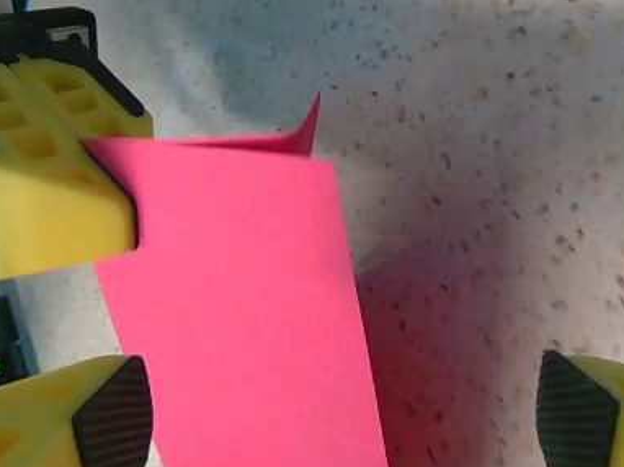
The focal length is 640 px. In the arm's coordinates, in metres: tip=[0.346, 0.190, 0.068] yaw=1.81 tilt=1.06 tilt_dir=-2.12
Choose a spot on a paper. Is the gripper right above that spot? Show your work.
Paper: at (232, 297)
Spot straight below the gripper: (580, 356)
Gap right in the image ≈ -0.051 m
Gap up in the image ≈ 0.013 m
Image right, in the arm's axes = (cos(yaw), sin(yaw)) = (cos(1.81), sin(1.81)) = (-0.237, 0.972)
Image up, in the arm's axes = (-sin(yaw), cos(yaw)) = (-0.972, -0.237)
Move = gap right · image right + gap up · image up = -0.051 · (-0.237, 0.972) + 0.013 · (-0.972, -0.237) = (-0.001, -0.053) m
Target = tip + move = (0.346, 0.190) + (-0.001, -0.053) = (0.345, 0.137) m
Distance to move = √((-0.001)² + (-0.053)²) = 0.053 m
Lined up (within 0.02 m)? 0.053 ≥ 0.02, so no
